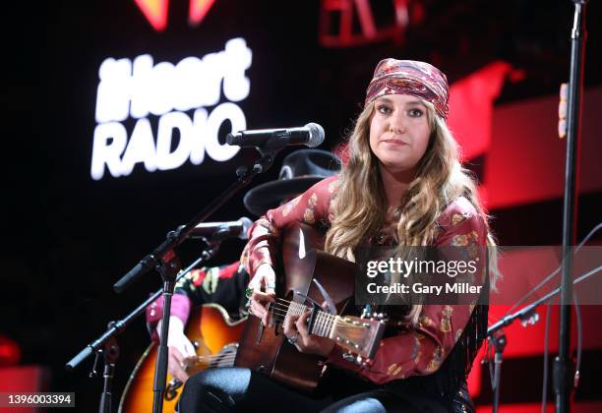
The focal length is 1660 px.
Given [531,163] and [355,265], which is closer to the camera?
[355,265]

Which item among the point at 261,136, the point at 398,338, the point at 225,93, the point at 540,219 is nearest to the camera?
the point at 398,338

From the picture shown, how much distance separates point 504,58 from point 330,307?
555 cm

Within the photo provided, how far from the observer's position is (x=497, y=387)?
25.6ft

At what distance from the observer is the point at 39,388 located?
12383 millimetres

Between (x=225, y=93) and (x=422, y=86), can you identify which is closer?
(x=422, y=86)

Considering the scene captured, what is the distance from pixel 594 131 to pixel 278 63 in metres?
3.17

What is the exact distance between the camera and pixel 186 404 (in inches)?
201

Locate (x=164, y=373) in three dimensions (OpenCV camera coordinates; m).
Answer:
(-0.44, 0.54, 5.32)

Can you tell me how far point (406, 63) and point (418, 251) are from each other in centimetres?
79

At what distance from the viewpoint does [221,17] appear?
1285 cm

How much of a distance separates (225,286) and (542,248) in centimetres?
214

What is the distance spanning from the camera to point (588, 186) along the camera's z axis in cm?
959

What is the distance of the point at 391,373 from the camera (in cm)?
449

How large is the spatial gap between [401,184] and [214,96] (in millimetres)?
6867

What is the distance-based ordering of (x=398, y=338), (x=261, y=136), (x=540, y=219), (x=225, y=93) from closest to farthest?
(x=398, y=338)
(x=261, y=136)
(x=540, y=219)
(x=225, y=93)

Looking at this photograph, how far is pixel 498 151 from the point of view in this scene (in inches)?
404

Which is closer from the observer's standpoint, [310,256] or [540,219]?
[310,256]

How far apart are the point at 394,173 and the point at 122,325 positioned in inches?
77.6

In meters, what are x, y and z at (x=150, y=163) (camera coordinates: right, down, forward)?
(-1.15, -0.33, 12.65)

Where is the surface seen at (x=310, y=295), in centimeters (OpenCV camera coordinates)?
(3, 27, 504)

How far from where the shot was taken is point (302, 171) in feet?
28.8

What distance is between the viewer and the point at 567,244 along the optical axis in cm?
411
